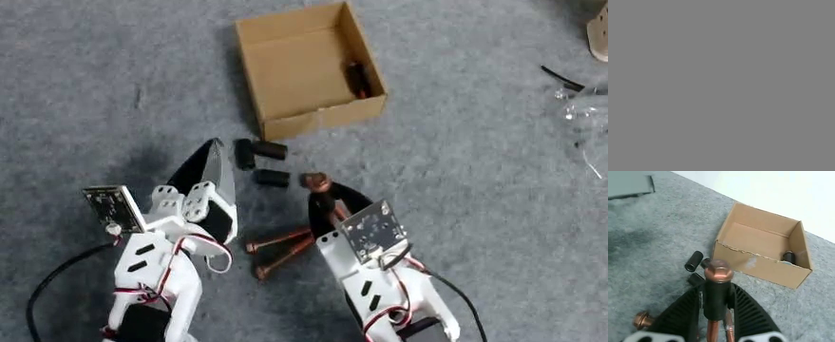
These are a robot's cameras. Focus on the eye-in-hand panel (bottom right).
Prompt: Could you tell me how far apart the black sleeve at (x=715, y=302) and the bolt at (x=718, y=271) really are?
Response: approx 2.5 cm

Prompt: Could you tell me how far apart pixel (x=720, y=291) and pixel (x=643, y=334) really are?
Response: approx 5.3 cm

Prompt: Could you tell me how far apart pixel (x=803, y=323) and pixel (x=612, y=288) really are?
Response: approx 26.4 cm

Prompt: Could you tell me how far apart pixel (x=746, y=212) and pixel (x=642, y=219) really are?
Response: approx 21.9 cm

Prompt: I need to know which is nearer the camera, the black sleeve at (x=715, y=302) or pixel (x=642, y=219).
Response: The black sleeve at (x=715, y=302) is nearer.

